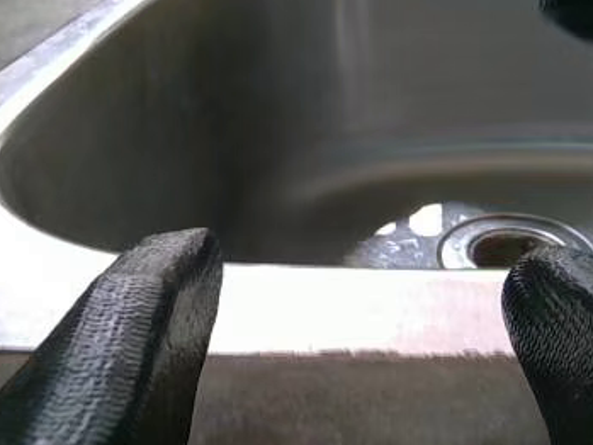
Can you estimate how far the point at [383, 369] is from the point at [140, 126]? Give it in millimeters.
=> It comes to 257 millimeters.
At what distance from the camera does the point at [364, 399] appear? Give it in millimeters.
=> The depth is 105 millimeters.
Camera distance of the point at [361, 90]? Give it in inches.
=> 21.3 inches.
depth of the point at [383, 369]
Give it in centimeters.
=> Roughly 11.0 centimeters.
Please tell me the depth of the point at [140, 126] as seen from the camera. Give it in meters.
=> The depth is 0.339 meters.
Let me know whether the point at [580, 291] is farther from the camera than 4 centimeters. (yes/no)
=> yes
